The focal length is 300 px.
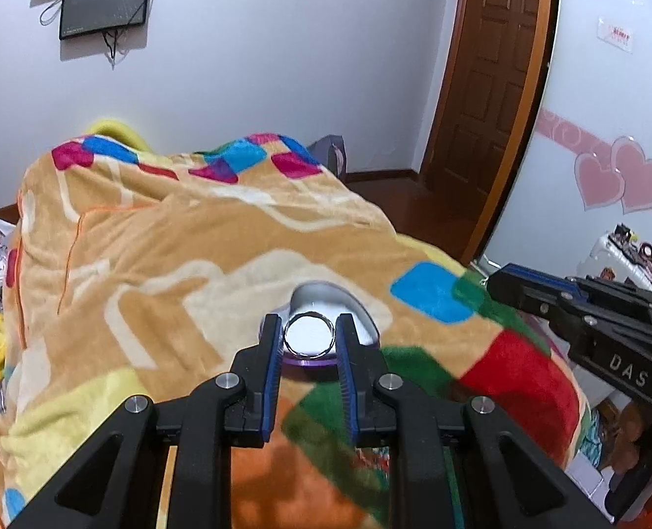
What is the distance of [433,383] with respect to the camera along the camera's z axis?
241 mm

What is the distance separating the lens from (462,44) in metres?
1.491

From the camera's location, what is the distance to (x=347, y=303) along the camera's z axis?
0.285m

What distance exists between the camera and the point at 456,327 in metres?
0.296

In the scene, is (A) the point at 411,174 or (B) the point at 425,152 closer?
(B) the point at 425,152

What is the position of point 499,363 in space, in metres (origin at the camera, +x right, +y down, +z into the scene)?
(0.175, 0.101, 0.257)

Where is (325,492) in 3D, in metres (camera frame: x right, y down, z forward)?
(0.002, 0.147, 0.155)

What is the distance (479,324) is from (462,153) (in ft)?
6.177

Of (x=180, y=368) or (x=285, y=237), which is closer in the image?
(x=180, y=368)

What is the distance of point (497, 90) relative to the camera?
142.9 centimetres

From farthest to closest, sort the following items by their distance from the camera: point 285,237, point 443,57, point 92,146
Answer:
point 443,57 > point 92,146 > point 285,237

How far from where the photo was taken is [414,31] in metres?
1.469

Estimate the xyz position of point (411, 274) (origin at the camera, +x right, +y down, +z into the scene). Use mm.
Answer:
(106, 13, 366)

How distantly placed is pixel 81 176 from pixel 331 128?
149.5 cm

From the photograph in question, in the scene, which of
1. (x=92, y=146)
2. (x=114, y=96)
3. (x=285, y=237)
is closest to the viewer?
(x=285, y=237)

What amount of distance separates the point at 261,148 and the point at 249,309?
578mm

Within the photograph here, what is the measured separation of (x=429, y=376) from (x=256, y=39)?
1.501m

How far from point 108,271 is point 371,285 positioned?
0.322m

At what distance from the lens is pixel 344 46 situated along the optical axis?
53.16 inches

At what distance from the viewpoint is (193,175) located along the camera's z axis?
2.142ft

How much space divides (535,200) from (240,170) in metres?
1.076

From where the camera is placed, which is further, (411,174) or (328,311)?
(411,174)

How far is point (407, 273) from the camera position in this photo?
369mm
